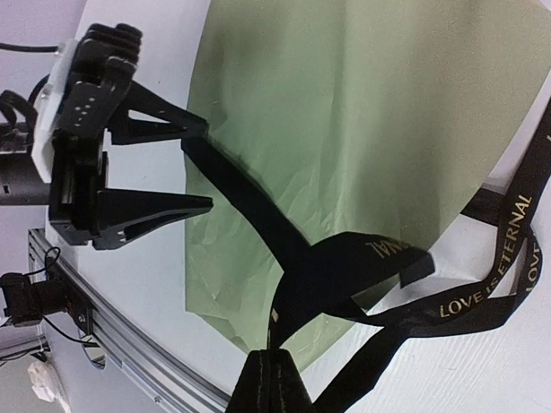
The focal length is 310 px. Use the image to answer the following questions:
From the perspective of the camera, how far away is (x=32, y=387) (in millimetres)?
594

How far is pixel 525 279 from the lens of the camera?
0.166 metres

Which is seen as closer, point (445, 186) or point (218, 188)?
point (445, 186)

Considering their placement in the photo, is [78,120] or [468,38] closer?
[78,120]

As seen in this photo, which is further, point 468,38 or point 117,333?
point 117,333

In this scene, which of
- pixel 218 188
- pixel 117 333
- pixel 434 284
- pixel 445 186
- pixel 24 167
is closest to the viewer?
pixel 24 167

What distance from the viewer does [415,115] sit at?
0.170 meters

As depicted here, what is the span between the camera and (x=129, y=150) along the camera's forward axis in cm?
36.7

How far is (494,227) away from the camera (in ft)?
0.599

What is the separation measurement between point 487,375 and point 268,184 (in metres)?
0.236

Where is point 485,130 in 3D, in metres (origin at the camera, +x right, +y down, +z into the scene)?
(0.132, -0.048, 0.159)

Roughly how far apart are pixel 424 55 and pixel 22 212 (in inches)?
28.96

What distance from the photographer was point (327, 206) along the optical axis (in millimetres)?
198

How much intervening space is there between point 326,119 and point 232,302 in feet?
0.550

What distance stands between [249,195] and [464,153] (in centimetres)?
15.3

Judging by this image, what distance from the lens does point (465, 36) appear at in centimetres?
14.4

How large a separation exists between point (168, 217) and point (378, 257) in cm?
13.4

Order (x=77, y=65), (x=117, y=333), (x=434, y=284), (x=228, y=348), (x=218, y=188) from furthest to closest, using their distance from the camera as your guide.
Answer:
(x=117, y=333) → (x=228, y=348) → (x=218, y=188) → (x=434, y=284) → (x=77, y=65)

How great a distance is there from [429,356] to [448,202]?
0.418 ft

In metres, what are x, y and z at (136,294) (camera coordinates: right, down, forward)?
(-0.187, 0.119, 0.378)

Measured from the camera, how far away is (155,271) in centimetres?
35.3

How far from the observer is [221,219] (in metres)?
0.252

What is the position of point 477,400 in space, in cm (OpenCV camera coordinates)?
(17.0, 16.2, 18.4)
